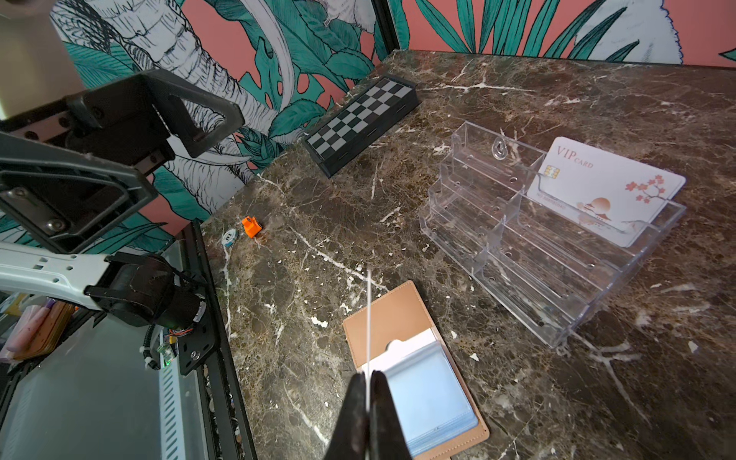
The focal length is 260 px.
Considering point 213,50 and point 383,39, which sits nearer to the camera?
point 213,50

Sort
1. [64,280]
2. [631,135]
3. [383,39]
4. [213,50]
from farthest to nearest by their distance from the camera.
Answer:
[383,39] → [213,50] → [64,280] → [631,135]

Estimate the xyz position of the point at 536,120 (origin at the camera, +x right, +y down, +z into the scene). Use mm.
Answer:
(260, -167, 391)

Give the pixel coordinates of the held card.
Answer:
[369, 319]

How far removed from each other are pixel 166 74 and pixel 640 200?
0.373m

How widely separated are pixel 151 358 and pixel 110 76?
1.653ft

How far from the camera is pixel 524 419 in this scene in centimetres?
22.5

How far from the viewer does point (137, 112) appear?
0.666 ft

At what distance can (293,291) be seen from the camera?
41.6cm

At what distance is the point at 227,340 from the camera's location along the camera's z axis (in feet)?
1.383

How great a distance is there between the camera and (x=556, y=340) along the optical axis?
0.795 feet

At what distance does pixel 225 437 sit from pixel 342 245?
0.937 ft

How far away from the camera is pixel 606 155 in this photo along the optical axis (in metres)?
0.201

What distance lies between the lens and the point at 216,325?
0.444 meters

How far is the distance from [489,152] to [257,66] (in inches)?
23.16

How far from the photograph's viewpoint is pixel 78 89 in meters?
0.193

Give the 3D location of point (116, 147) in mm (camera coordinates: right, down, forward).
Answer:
(-187, -64, 193)

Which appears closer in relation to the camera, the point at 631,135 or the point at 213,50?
the point at 631,135
